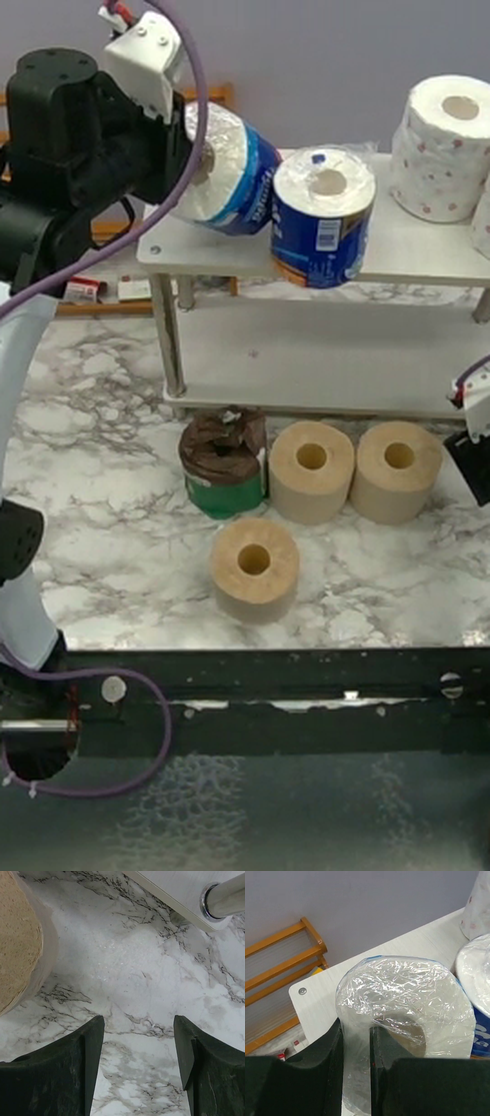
The sideways correction needed to align the end effector with the tan roll near (9, 942) is 2.2 inches left.
